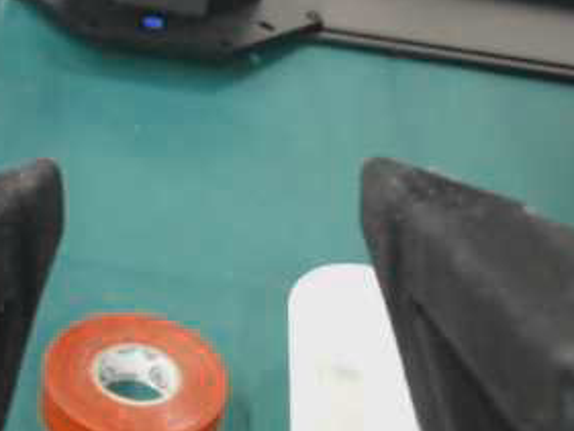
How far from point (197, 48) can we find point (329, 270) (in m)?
0.248

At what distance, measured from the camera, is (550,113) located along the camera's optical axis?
32.96 inches

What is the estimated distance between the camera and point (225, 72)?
0.794 metres

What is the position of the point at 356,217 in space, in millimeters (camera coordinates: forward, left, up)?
(692, -36, -1)

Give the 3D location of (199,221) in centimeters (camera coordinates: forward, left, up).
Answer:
(66.0, 4.4, -0.3)

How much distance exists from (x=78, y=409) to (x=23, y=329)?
37.5 centimetres

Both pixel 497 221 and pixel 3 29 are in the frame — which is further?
pixel 3 29

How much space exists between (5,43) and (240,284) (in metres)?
0.243

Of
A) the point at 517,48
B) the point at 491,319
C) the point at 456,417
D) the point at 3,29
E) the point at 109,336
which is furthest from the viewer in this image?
the point at 517,48

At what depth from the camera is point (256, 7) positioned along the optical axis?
0.829 m

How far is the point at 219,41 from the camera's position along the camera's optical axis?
0.784 m

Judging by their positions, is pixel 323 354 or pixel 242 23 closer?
pixel 323 354

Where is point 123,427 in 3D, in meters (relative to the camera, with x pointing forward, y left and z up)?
(0.505, 0.062, -0.080)

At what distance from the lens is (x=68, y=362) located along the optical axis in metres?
0.528

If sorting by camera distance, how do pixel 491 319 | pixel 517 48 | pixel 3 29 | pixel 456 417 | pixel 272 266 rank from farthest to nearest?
pixel 517 48 → pixel 3 29 → pixel 272 266 → pixel 456 417 → pixel 491 319

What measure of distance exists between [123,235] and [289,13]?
25.1 centimetres

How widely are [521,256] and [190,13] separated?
2.322ft

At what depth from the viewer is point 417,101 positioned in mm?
813

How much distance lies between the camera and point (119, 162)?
689mm

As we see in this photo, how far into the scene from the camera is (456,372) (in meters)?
0.129

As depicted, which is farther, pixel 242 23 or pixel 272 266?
pixel 242 23

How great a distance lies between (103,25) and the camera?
2.535ft

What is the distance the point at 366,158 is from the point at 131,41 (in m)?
0.154
